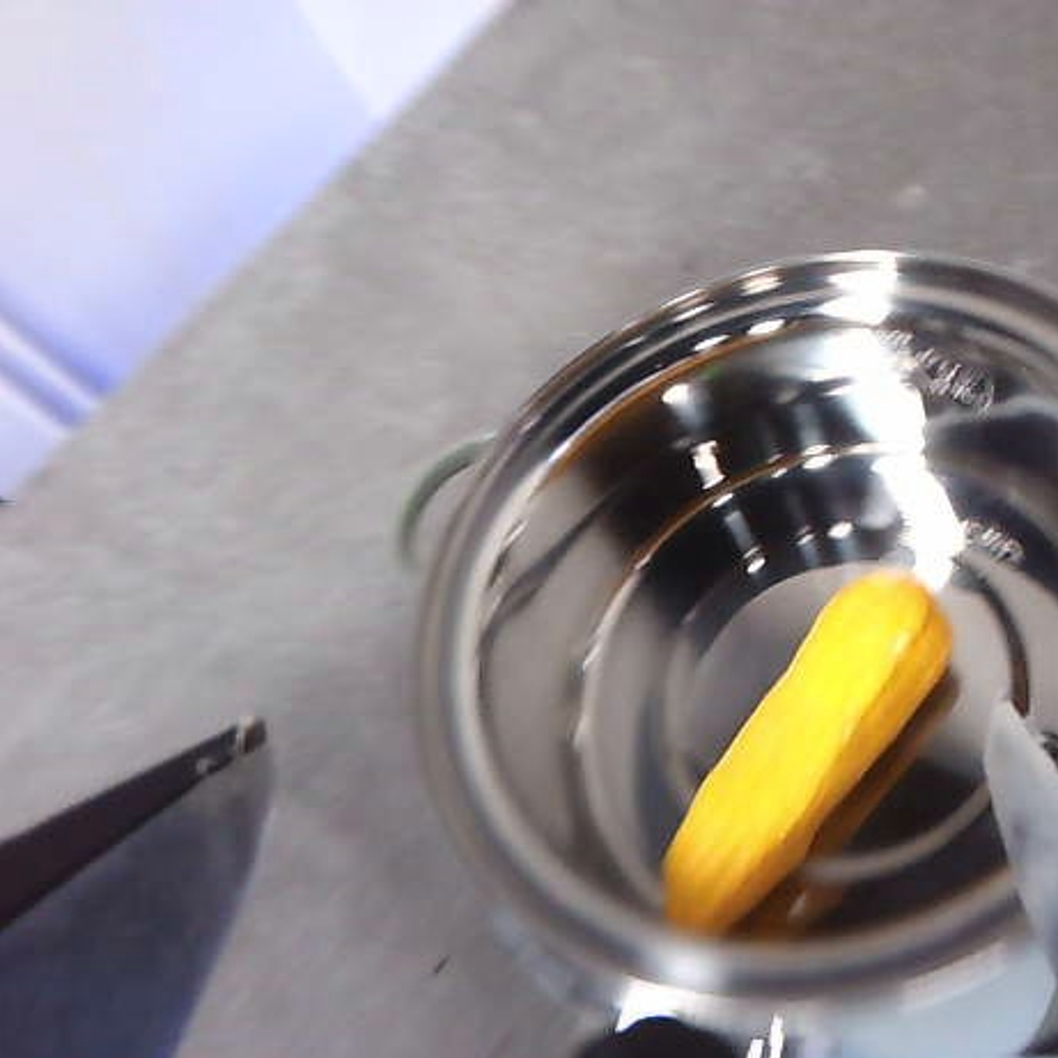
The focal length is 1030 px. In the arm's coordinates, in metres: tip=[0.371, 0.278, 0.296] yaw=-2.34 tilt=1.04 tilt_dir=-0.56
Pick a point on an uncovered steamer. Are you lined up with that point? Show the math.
Uncovered steamer: pixel (577, 919)
Spot straight below the gripper: (852, 1051)
Offset right in the picture ~ -0.065 m
Offset up in the picture ~ 0.031 m
Picture right, in the arm's axes = (cos(yaw), sin(yaw)) = (cos(-2.34), sin(-2.34)) = (-0.696, -0.718)
Picture up, in the arm's axes = (-sin(yaw), cos(yaw)) = (0.718, -0.696)
Move = offset right * picture right + offset up * picture up = -0.065 * (-0.696, -0.718) + 0.031 * (0.718, -0.696) = (0.067, 0.025) m
Goal = tip + move = (0.371, 0.278) + (0.067, 0.025) = (0.438, 0.303) m
Distance to move = sqrt(0.067**2 + 0.025**2) = 0.072 m
Lined up (within 0.02 m)? 0.072 >= 0.02, so no
